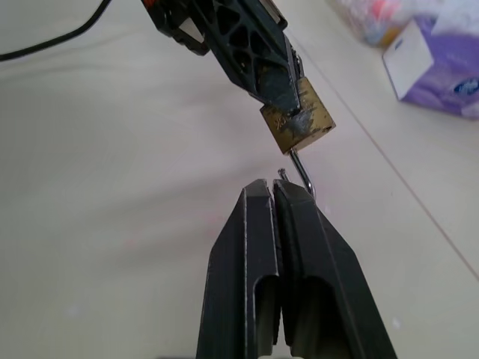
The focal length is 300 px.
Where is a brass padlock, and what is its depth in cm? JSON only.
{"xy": [295, 132], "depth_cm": 12.3}
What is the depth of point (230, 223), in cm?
7.2
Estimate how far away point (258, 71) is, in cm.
12.0
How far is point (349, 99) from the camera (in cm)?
33.5
